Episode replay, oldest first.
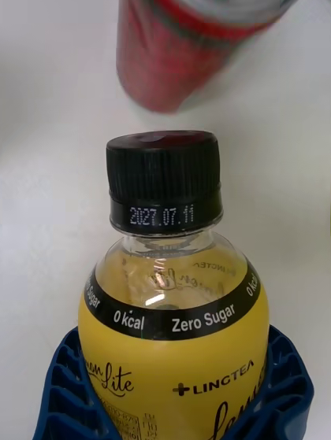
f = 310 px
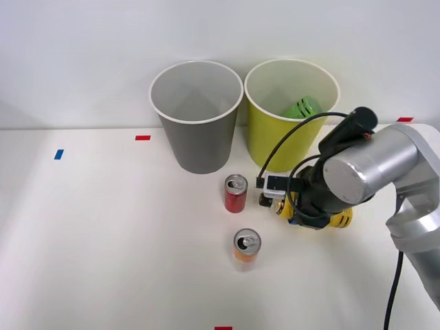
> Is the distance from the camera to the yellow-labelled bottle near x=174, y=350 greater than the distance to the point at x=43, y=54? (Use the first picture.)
nope
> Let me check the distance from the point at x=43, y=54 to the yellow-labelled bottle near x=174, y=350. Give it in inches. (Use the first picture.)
6.1 in
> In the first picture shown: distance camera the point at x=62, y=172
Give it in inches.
6.6 in
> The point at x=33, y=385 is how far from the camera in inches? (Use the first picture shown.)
7.0 in
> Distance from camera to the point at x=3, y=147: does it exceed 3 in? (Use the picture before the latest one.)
yep
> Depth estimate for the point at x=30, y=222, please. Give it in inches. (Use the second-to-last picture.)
6.6 in
